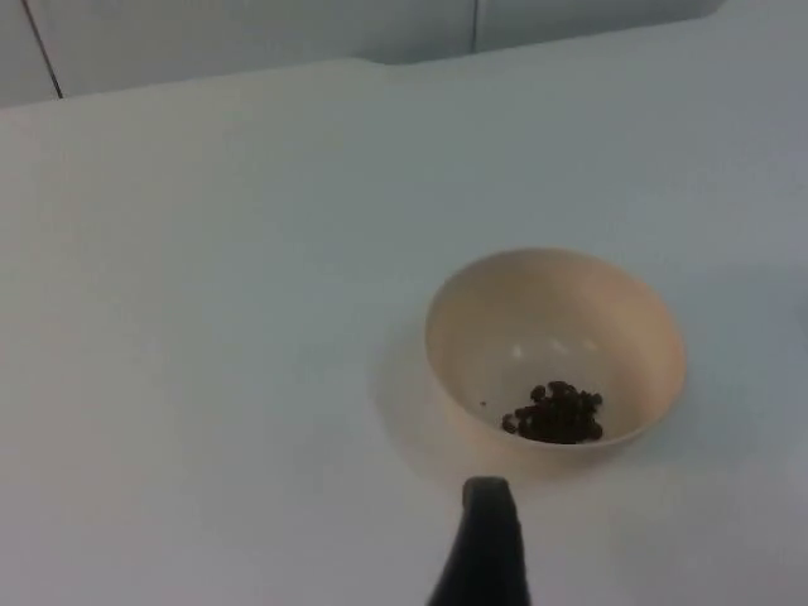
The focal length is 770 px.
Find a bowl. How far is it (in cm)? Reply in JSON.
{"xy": [556, 347], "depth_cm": 51.7}
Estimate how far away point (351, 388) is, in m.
0.49
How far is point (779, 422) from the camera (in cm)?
48.1
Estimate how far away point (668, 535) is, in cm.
43.1
